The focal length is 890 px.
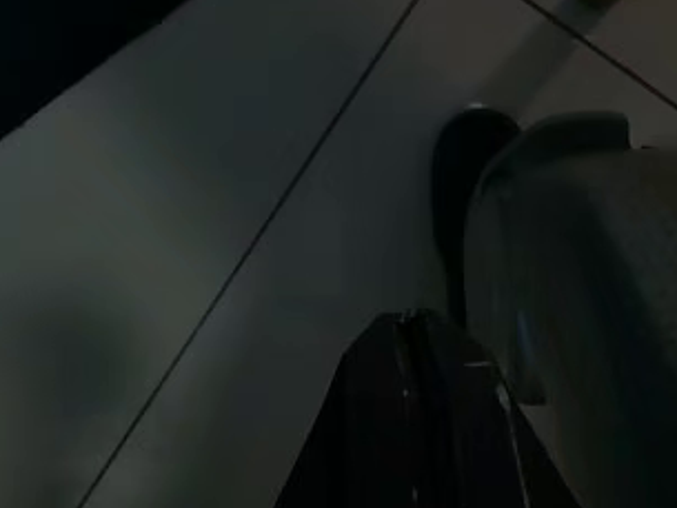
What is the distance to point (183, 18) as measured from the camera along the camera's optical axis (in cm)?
62.2

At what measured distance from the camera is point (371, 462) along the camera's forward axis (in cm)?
8.0

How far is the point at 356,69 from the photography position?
2.067 ft

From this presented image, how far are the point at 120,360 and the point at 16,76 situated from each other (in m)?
0.226

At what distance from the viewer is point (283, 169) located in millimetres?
650

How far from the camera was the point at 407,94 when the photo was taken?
0.635 metres

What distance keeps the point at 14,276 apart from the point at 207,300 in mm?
144

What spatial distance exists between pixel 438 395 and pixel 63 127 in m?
0.597

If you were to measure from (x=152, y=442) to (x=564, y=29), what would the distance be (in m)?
0.437

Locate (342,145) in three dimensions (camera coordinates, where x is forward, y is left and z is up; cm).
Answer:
(64.5, -0.3, 7.9)

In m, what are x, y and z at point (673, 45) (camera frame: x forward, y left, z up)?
(0.624, -0.235, 0.147)

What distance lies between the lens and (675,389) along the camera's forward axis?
15.0cm

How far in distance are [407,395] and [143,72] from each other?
57.7cm

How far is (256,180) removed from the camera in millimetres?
651

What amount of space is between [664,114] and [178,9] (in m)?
0.354

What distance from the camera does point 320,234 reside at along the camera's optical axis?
662 millimetres

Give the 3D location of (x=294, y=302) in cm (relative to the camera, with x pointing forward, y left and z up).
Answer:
(67.6, 3.4, -3.7)

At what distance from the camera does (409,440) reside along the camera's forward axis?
0.082 metres
